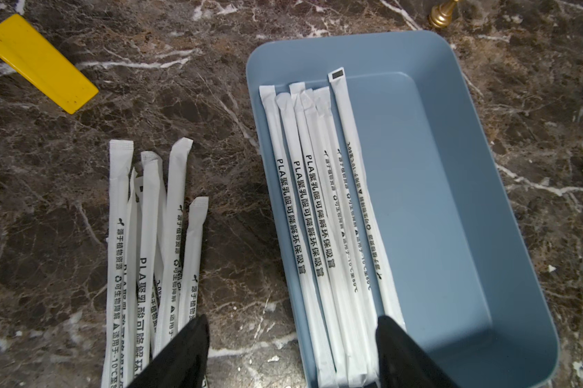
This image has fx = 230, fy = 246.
Q1. The yellow block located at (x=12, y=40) — how much sideways and how much up or down to line up?
1) 18.8 cm right, 10.5 cm down
2) 18.8 cm left, 10.5 cm down
3) 18.8 cm right, 10.5 cm up
4) 18.8 cm left, 10.5 cm up
A1. 4

Q2. The blue tray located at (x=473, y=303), left of the hand or right of it?
1) right
2) left
A2. 1

Q3. Where along the depth axis is the blue tray, counting from the camera?
1) 44.8 cm
2) 20.5 cm
3) 9.4 cm
A3. 2

